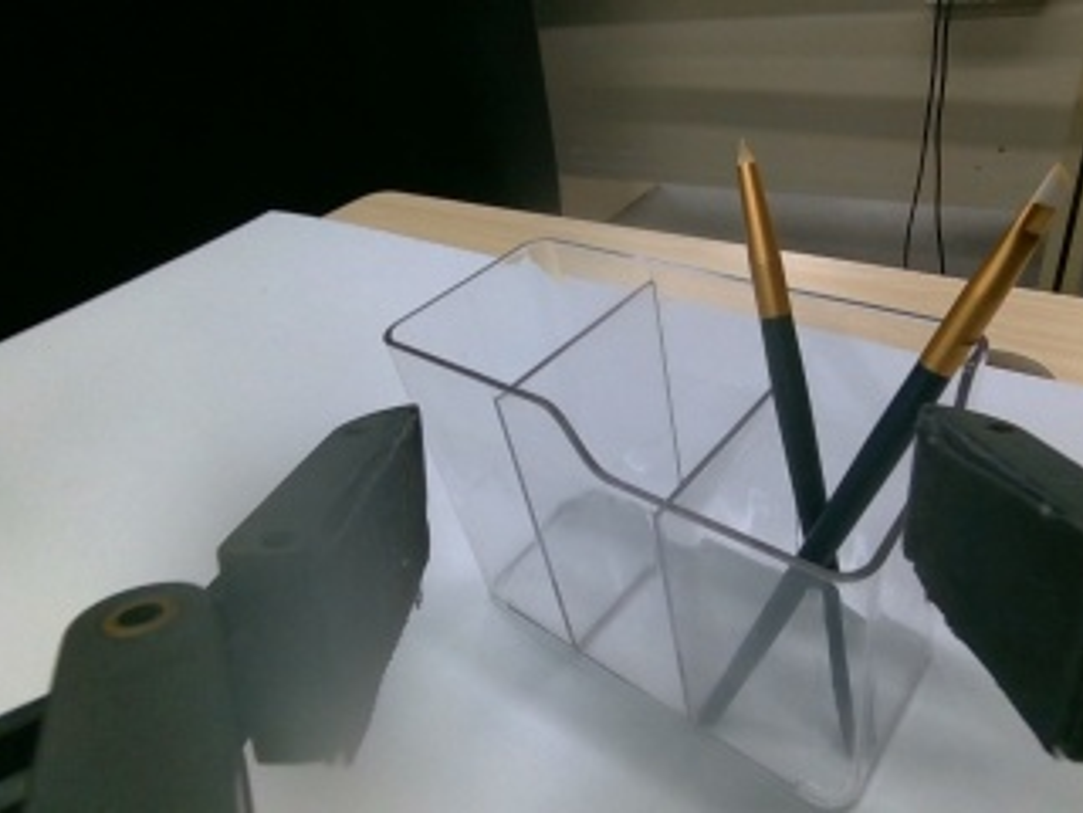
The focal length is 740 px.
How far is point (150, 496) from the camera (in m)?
0.318
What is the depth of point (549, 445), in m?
0.156
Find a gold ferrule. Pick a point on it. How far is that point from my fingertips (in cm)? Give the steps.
Where the fingertips would meet: pixel (662, 461), depth ≈ 11.2 cm
Gold ferrule: pixel (986, 289), depth ≈ 13.7 cm
Ahead = object depth − fingertip depth = 13.7 − 11.2 = 2.5 cm
Right of the fingertips ≈ 6.3 cm
Down from the fingertips ≈ -3.0 cm
Total distance = √(ahead² + right² + down²) = √(2.5² + 6.3² + (-3.0)²) = 7.4 cm
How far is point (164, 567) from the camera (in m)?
0.280
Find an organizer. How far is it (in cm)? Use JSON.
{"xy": [583, 360], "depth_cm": 18.1}
